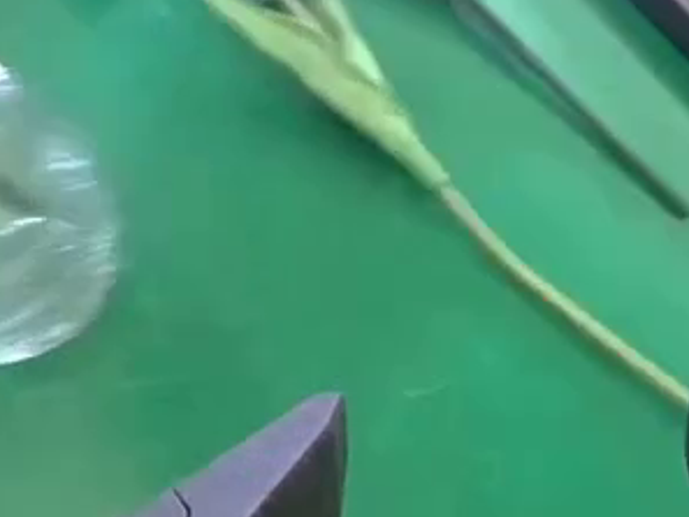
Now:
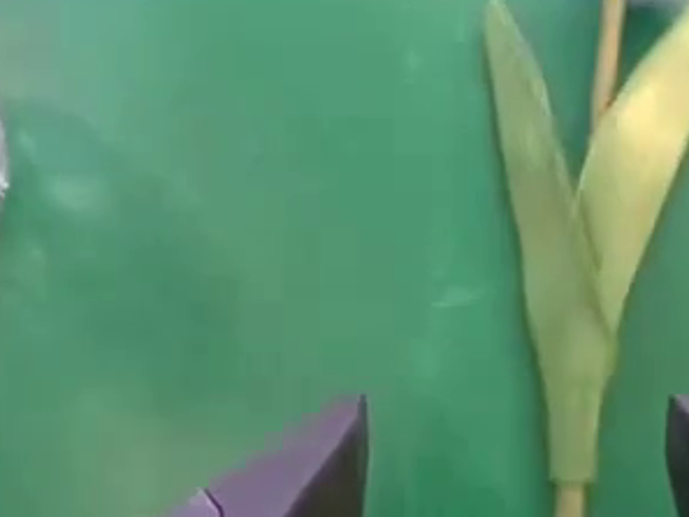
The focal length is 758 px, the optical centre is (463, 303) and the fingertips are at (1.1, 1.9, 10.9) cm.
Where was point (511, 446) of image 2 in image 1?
[460, 507]
